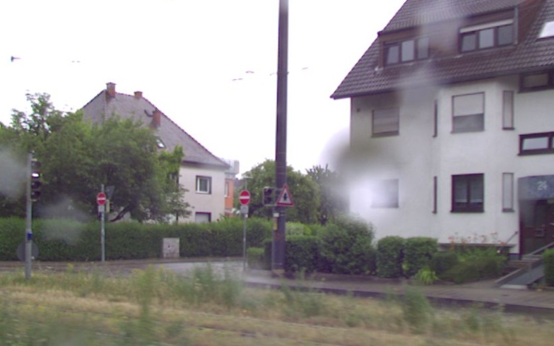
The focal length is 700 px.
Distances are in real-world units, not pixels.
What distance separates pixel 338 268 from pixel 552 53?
9.77 meters

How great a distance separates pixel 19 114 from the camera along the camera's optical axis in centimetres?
3807

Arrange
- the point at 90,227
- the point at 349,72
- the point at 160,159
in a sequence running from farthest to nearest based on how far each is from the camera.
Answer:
the point at 160,159
the point at 90,227
the point at 349,72

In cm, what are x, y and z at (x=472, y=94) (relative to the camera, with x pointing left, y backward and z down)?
(-678, -2504, -264)

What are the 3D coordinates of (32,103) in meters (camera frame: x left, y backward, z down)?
(13.04, -37.30, -3.59)

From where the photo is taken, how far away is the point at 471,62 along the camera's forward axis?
25.5 m

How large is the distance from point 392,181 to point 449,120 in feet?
11.3

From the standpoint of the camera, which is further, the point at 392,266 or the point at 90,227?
the point at 90,227

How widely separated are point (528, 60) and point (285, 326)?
16.4 meters

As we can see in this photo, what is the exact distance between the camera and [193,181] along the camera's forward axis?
183ft

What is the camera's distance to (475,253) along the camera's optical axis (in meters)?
23.6

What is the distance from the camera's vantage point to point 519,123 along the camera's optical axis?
24422mm

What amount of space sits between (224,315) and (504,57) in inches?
644

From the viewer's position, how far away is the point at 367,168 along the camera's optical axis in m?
28.3

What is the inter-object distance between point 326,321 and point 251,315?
1.64m

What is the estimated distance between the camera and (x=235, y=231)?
41006 mm

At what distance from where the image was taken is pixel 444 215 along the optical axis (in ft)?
83.0

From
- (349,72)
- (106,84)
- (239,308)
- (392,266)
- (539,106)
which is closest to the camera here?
(239,308)

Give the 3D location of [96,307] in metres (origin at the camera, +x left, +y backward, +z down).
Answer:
(3.55, -13.58, 2.57)

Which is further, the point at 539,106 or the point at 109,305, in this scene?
the point at 539,106

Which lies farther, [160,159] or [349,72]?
[160,159]

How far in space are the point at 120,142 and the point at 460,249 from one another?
59.8ft

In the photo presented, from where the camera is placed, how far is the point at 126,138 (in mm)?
37516
